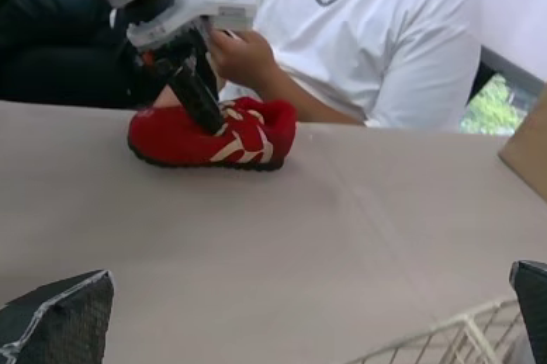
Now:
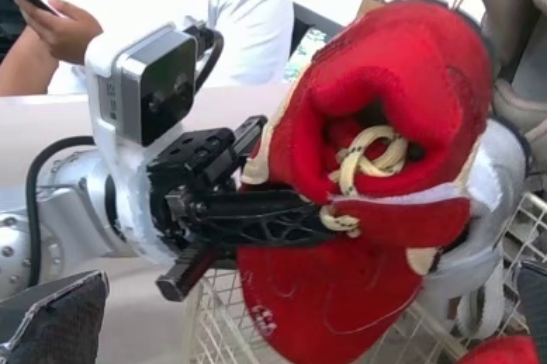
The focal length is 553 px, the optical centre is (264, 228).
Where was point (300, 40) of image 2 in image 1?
[482, 85]
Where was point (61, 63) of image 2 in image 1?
[227, 84]
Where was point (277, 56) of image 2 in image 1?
[453, 102]
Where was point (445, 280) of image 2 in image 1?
out of view
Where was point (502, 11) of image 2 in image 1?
out of view
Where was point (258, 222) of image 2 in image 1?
moved
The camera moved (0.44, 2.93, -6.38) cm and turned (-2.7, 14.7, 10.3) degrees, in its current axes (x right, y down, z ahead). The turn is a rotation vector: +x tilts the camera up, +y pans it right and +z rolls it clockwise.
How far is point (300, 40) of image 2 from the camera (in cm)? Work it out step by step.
Match in image 1: (482, 85)
Lens distortion: small
Without the rotation = (482, 85) rotated by (2.7, -14.7, -10.3) degrees = (303, 43)
Shift in x = 303 - 300 = 3 px, too small to triangulate
Depth by eye ≈ 91.8 cm
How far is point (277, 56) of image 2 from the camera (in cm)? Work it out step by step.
Match in image 1: (453, 102)
Lens distortion: small
Without the rotation = (453, 102) rotated by (2.7, -14.7, -10.3) degrees = (280, 62)
Shift in y = 62 - 56 = 6 px, too small to triangulate
Depth by eye ≈ 88.6 cm
